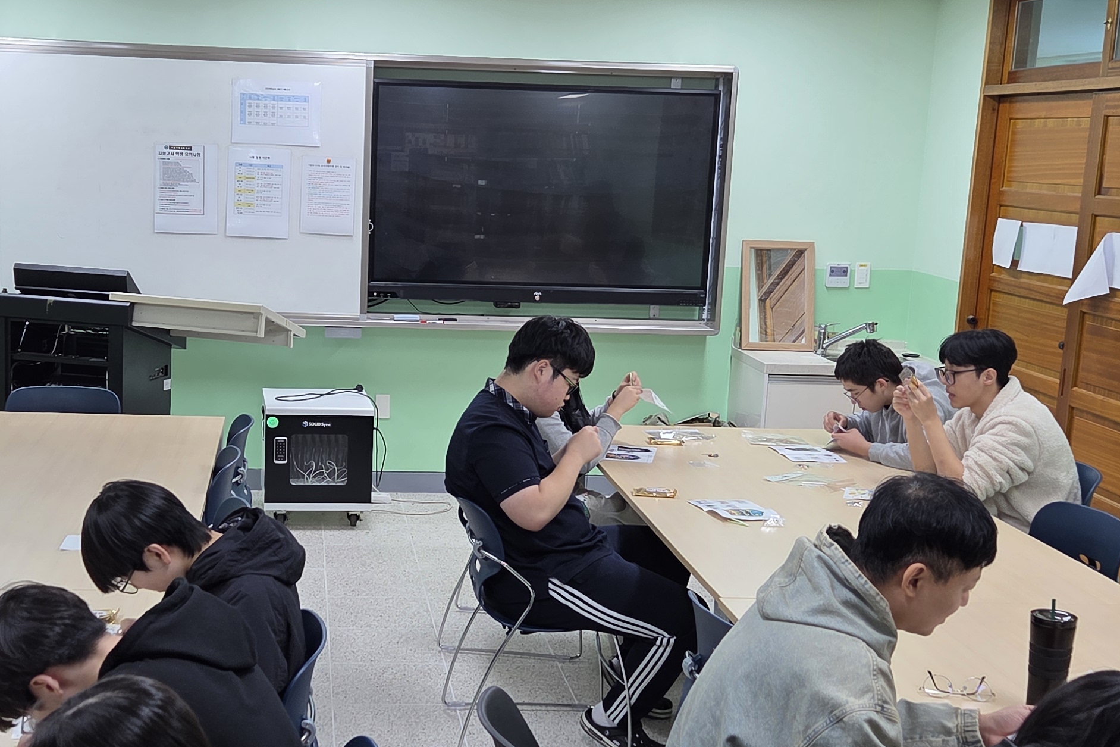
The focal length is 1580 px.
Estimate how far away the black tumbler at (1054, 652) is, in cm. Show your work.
Edge pixels: (1054, 599), (1049, 693)
Real span: about 18.7 cm
Span in the image = sqrt((1054 - 1049)^2 + (693 - 599)^2) = 94 px
Depth = focal length * real span / span in the image = 1580 * 18.7 / 94 = 314.3 cm
